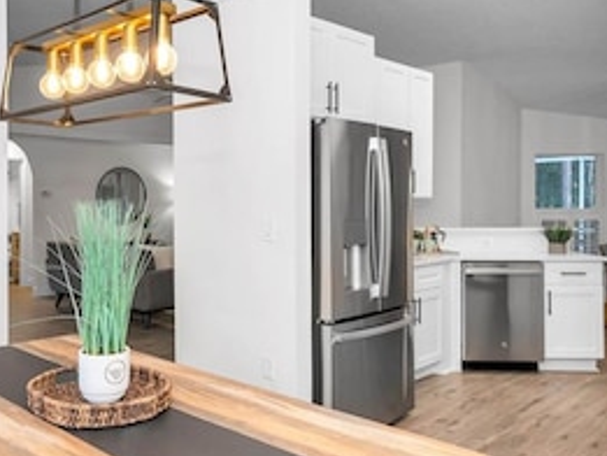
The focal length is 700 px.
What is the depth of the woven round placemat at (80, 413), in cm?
179.1
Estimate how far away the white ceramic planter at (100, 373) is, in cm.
180.6
